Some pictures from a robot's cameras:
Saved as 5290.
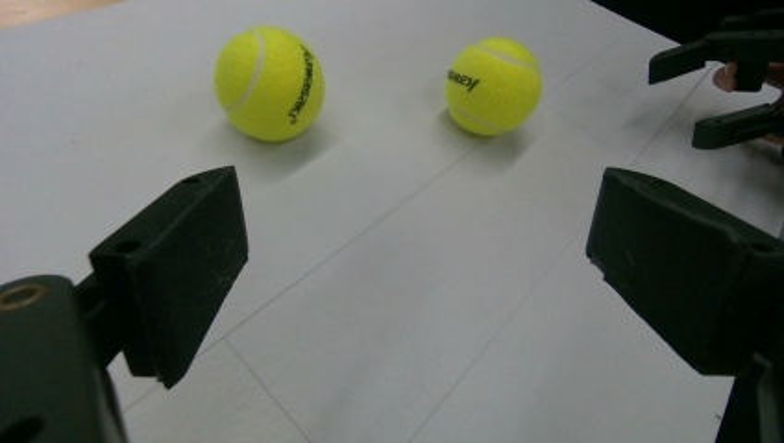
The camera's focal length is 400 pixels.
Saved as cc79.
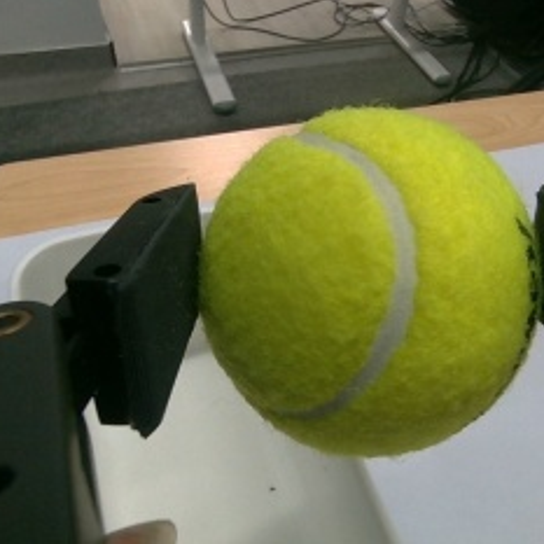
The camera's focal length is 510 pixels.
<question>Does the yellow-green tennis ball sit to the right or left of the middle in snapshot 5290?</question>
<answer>Left</answer>
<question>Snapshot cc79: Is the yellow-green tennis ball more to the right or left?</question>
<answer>Right</answer>
